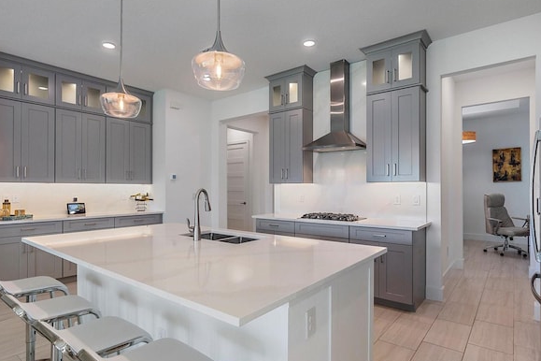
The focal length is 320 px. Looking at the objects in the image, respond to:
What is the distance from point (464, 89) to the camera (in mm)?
5013

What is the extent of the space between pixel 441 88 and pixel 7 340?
4837 millimetres

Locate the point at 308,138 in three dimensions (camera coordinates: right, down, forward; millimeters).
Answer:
(533, -578, 4475)

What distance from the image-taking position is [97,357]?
3.31ft

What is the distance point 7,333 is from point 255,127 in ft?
16.8

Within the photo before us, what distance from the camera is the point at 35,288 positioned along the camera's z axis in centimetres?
206

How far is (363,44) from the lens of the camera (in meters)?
3.68

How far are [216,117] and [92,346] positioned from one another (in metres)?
4.90

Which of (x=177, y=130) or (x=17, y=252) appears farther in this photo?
(x=177, y=130)

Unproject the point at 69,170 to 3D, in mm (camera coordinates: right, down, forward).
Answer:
(-2838, -138, 4481)

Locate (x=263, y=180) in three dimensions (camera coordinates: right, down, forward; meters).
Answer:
(-0.14, -0.01, 6.90)

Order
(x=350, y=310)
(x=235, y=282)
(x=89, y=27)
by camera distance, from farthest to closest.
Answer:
(x=89, y=27), (x=350, y=310), (x=235, y=282)

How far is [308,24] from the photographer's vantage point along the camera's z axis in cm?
322

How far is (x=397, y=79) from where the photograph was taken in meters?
3.60

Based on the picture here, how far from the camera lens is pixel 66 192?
15.6ft

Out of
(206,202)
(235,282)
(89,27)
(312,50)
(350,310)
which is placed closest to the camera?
(235,282)

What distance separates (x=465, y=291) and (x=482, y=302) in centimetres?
38

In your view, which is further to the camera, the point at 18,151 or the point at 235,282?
the point at 18,151

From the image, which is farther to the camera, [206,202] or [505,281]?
[505,281]

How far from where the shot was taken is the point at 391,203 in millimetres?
3922

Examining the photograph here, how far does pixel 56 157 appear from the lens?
4.35 m

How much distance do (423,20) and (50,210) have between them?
17.3ft

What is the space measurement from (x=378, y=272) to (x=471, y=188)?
5.57 meters
